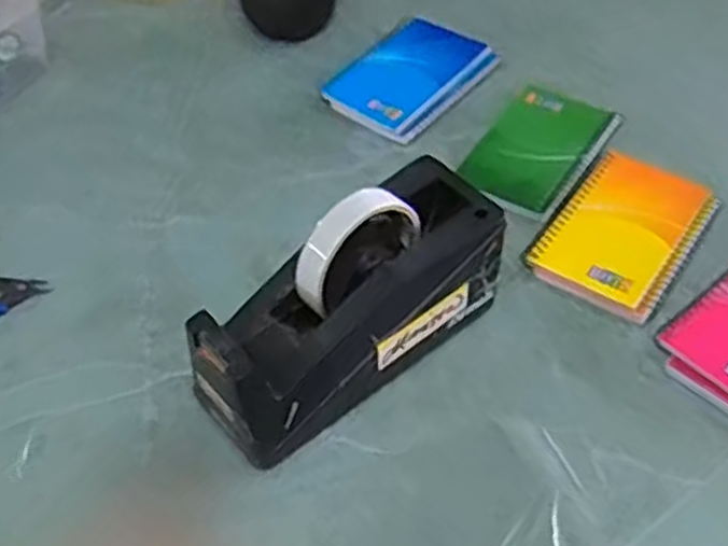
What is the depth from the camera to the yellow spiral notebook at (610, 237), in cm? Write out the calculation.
Edge pixels: (661, 167), (579, 296)
Actual size across the view ≈ 10.9 cm
Apparent size = √((661 − 579)² + (296 − 167)²) = 153 px
Focal length ≈ 800 px
Depth = focal length × actual size ÷ apparent size = 800 × 10.9 ÷ 153 = 57.0 cm
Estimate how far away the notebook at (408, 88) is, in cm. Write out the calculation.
Edge pixels: (358, 124), (463, 34)
Actual size across the view ≈ 11.9 cm
Apparent size = √((463 − 358)² + (124 − 34)²) = 138 px
Depth = focal length × actual size ÷ apparent size = 800 × 11.9 ÷ 138 = 69.0 cm
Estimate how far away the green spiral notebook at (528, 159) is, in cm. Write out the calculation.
Edge pixels: (579, 100), (500, 203)
Actual size across the view ≈ 10.1 cm
Apparent size = √((579 − 500)² + (203 − 100)²) = 130 px
Depth = focal length × actual size ÷ apparent size = 800 × 10.1 ÷ 130 = 62.2 cm
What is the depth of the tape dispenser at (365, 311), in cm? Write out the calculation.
Edge pixels: (206, 411), (491, 199)
Actual size across the view ≈ 21.7 cm
Apparent size = √((491 − 206)² + (411 − 199)²) = 355 px
Depth = focal length × actual size ÷ apparent size = 800 × 21.7 ÷ 355 = 48.9 cm
